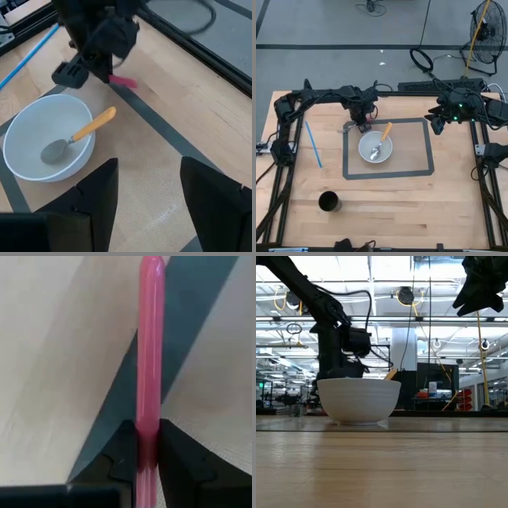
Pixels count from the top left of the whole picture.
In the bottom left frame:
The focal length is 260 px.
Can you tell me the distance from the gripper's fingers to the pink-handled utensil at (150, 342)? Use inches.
Around 1.6 inches to the pink-handled utensil at (150, 342).
